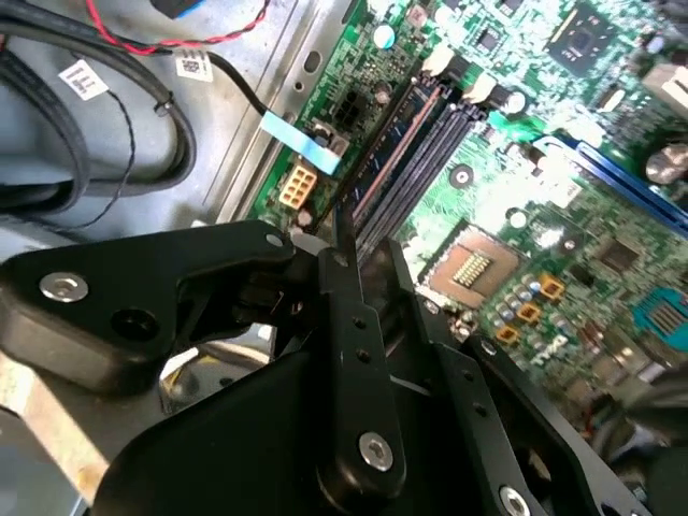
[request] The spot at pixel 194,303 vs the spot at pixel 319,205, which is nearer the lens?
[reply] the spot at pixel 194,303
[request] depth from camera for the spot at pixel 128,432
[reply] 6.1 cm
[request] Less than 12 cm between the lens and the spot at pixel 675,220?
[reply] no
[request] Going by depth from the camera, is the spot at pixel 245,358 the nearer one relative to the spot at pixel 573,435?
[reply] no
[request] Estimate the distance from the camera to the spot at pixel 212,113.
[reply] 19.8 cm
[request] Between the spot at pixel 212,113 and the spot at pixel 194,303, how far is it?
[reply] 13.9 cm
